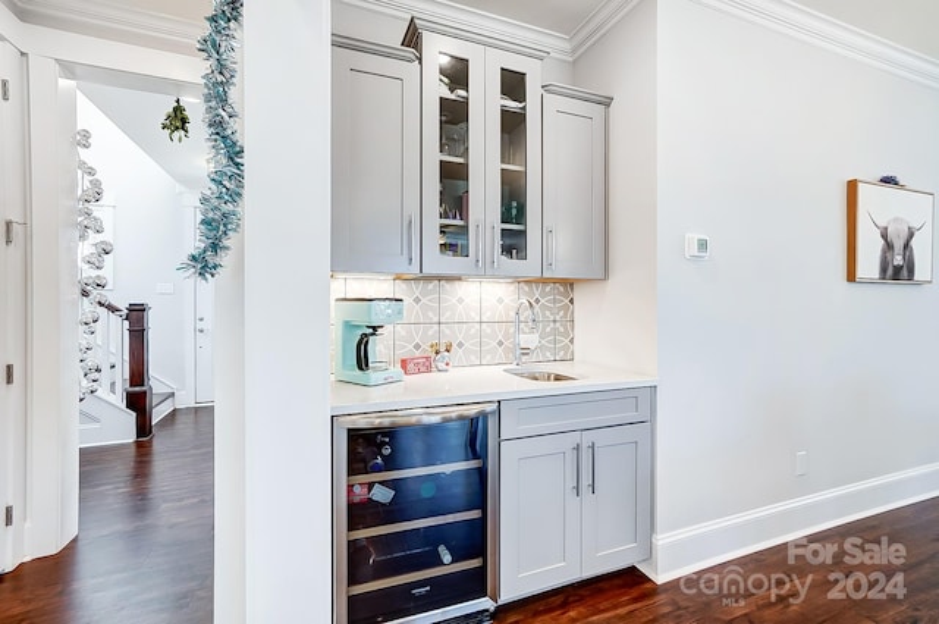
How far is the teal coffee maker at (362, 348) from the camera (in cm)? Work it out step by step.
Opposite edges: (369, 297), (369, 385)
Actual size ≈ 37.4 cm
Size in pixels = 385 − 297 = 88 px
Focal length ≈ 440 px
Depth = focal length × actual size ÷ size in pixels = 440 × 37.4 ÷ 88 = 187.0 cm
